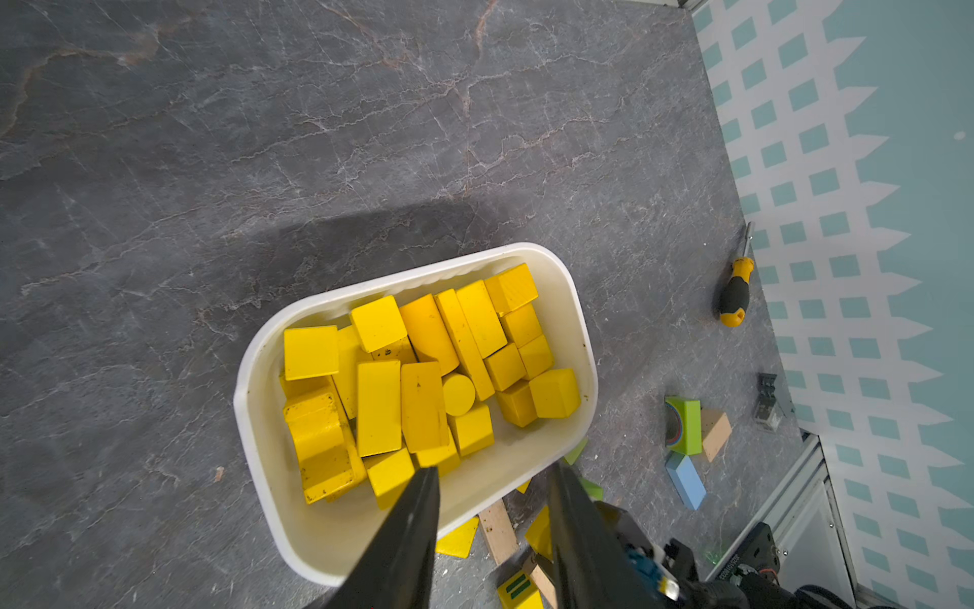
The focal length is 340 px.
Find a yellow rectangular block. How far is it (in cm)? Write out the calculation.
Pixel: (380, 407)
Edge pixels: (358, 409), (400, 408)
Size in pixels = sqrt((400 - 358)^2 + (409 - 408)^2) = 42 px
Real size ≈ 2.9 cm
Depth = focal length * real size / size in pixels = 340 * 2.9 / 42 = 23.5 cm
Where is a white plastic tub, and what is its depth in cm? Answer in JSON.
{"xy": [322, 534], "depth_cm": 21.6}
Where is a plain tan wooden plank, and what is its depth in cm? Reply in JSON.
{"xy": [495, 523], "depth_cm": 29.8}
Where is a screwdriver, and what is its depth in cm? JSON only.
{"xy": [735, 297], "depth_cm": 47.9}
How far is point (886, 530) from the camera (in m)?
0.552
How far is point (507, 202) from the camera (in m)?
0.345
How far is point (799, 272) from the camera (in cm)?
54.8
